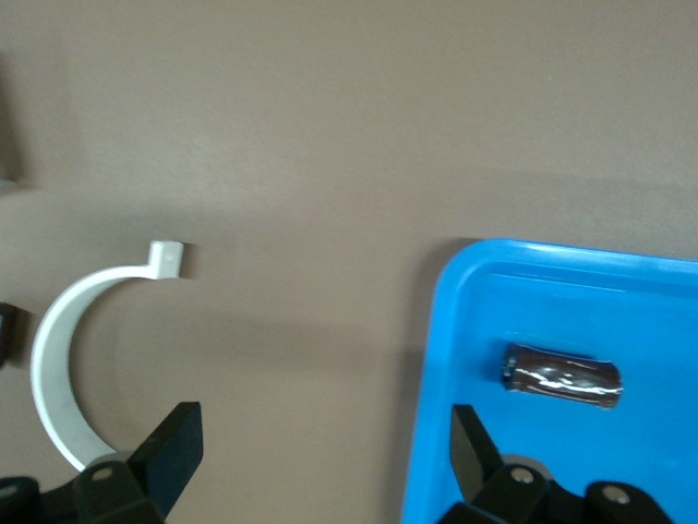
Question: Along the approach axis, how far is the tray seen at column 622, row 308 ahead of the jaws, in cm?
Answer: 10.3 cm

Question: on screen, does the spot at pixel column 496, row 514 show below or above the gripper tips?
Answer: below

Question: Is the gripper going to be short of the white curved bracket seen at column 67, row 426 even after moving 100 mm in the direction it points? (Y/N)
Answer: Y

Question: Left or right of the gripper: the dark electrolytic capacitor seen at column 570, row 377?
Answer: right

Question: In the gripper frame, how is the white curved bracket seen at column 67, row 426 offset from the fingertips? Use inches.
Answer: left by 7.8 in, down by 2.6 in and forward by 5.3 in

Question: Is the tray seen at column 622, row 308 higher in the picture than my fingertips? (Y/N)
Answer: Y

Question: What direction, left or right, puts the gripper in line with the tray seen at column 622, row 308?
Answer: right

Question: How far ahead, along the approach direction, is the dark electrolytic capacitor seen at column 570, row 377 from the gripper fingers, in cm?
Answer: 8.3 cm

